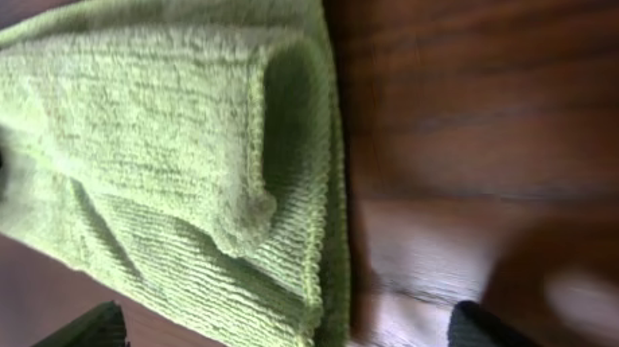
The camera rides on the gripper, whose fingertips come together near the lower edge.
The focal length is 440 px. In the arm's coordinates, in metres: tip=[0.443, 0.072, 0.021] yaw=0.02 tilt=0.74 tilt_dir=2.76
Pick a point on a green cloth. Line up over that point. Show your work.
Green cloth: at (148, 97)
Spot straight below the gripper: (360, 287)
Offset right in the image ≈ -0.072 m
Offset up in the image ≈ 0.052 m
Image right, in the arm's axes = (cos(yaw), sin(yaw)) = (cos(0.02), sin(0.02)) = (1.000, 0.020)
Image up, in the arm's axes = (-sin(yaw), cos(yaw)) = (-0.020, 1.000)
Move = offset right · image right + offset up · image up = -0.072 · (1.000, 0.020) + 0.052 · (-0.020, 1.000) = (-0.073, 0.051) m
New position = tip + move = (0.443, 0.072) + (-0.073, 0.051) = (0.370, 0.123) m
Length of the move = √((-0.073)² + 0.051²) = 0.089 m
Lined up before moving (within 0.02 m)? 0.089 ≥ 0.02, so no
